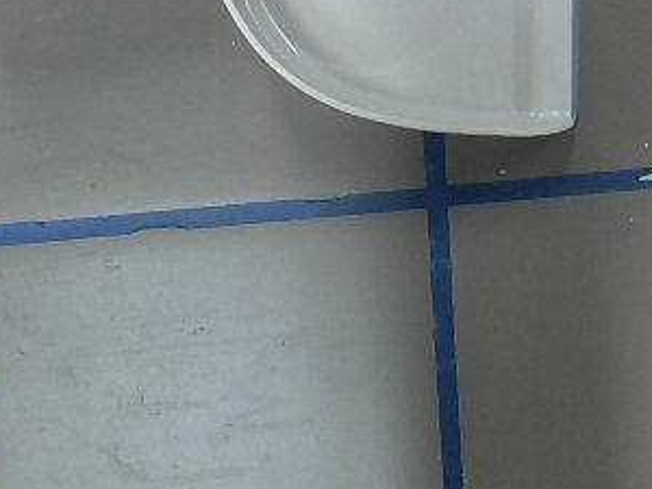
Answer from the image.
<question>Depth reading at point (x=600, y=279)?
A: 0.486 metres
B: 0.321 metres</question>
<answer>A</answer>
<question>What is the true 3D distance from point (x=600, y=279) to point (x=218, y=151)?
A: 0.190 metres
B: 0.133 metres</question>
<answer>A</answer>
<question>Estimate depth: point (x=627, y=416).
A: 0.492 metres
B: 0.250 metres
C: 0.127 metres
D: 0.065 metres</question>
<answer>A</answer>
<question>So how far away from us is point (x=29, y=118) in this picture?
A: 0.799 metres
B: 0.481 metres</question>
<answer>B</answer>
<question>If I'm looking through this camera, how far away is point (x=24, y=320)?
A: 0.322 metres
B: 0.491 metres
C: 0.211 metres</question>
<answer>B</answer>
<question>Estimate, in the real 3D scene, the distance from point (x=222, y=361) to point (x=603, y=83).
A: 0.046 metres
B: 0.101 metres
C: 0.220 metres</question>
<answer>C</answer>
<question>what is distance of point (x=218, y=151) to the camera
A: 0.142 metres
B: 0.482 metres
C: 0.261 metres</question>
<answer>B</answer>
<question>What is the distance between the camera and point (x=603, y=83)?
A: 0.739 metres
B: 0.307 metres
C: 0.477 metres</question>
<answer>C</answer>
